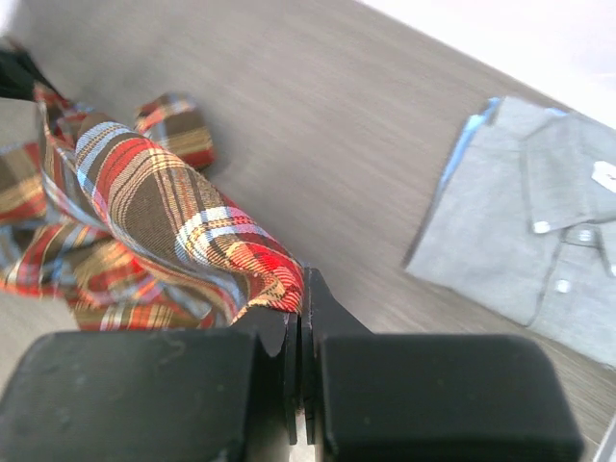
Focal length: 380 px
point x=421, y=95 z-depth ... 465 mm.
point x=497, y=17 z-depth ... 430 mm.
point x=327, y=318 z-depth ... 92 mm.
